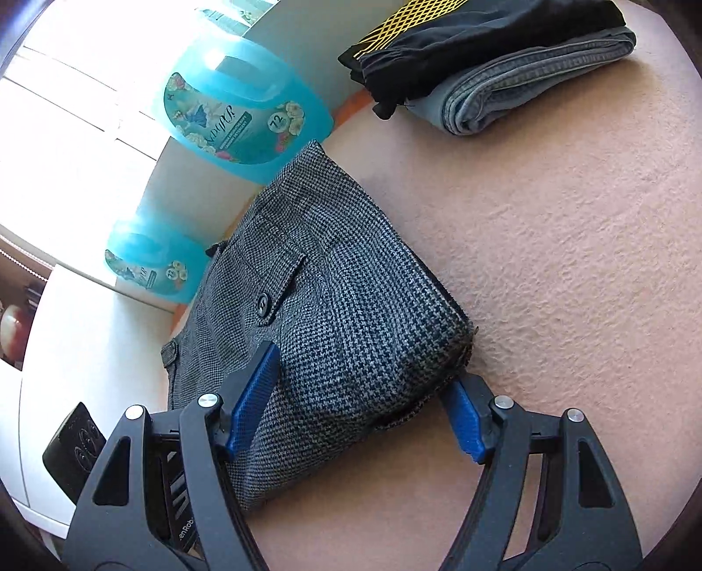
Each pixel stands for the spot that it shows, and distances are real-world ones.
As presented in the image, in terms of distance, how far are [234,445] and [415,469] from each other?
0.083m

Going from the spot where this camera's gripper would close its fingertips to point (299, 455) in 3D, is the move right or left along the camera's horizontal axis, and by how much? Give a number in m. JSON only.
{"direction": "left", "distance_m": 0.025}

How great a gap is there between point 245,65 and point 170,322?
0.659 meters

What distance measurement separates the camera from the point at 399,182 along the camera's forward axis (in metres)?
0.182

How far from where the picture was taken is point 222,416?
0.069 meters

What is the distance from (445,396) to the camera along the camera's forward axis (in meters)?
0.092

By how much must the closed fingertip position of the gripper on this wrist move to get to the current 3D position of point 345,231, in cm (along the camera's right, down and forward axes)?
(-0.5, -6.2, 2.1)

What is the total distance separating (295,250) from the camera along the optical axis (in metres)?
0.180

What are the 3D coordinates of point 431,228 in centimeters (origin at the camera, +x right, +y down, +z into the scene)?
(4.6, -2.8, 14.8)

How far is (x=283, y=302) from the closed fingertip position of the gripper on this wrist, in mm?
68

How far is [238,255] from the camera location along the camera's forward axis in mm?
225

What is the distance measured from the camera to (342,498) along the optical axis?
11.3 cm

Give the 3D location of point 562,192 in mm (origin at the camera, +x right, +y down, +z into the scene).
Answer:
(105, -42, 99)

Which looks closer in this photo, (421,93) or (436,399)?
(436,399)

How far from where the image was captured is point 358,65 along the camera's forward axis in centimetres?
22.0

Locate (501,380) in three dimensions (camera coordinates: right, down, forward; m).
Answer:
(0.062, 0.042, 0.093)

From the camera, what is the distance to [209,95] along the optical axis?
0.225 meters

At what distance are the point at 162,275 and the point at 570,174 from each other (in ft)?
1.875

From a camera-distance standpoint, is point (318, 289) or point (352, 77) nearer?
point (318, 289)

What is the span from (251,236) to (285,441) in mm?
168

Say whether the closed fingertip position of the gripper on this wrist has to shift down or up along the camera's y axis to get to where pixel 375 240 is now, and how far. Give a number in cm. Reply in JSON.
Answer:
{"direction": "up", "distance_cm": 5.5}

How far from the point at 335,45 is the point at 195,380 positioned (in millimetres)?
453

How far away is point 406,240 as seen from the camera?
0.158m

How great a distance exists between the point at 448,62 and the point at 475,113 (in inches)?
1.53

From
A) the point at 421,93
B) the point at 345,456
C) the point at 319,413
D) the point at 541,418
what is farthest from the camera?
the point at 421,93

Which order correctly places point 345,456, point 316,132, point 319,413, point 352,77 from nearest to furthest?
point 319,413 < point 345,456 < point 352,77 < point 316,132

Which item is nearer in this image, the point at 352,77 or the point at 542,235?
the point at 542,235
